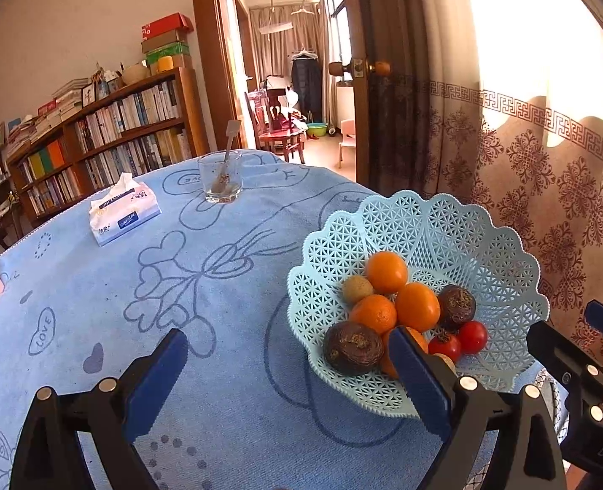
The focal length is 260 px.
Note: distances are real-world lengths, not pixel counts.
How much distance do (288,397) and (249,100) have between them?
287.2 cm

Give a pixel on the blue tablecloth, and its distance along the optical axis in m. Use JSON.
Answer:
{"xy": [206, 316], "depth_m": 0.228}

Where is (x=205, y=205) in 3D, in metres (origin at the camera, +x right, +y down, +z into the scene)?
(-0.156, -0.066, 0.401)

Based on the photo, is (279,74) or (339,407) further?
(279,74)

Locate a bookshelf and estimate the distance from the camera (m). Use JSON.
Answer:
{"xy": [100, 147], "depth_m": 1.065}

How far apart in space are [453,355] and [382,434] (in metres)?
0.074

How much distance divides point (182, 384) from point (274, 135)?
285.7 centimetres

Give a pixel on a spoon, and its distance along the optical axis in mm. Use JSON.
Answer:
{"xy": [221, 181], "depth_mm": 389}

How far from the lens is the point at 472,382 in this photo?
0.206 feet

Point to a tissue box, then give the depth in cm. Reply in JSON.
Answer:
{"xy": [125, 215], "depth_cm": 34.8}

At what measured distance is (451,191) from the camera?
782 mm

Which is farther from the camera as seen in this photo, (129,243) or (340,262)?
(129,243)

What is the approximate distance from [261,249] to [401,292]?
0.563ft

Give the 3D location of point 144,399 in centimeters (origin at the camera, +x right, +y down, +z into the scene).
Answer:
(-5.0, 5.0, 6.2)

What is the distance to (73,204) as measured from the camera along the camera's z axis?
3.928ft

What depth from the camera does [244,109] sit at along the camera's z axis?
2.353 meters

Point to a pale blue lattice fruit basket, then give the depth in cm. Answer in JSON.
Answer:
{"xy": [450, 232], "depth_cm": 23.3}

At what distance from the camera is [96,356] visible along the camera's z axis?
0.596ft

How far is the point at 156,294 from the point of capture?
9.87 inches

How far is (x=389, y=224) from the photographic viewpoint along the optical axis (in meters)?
0.256

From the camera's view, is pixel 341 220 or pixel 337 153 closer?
pixel 341 220

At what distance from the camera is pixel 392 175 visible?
1.044 m
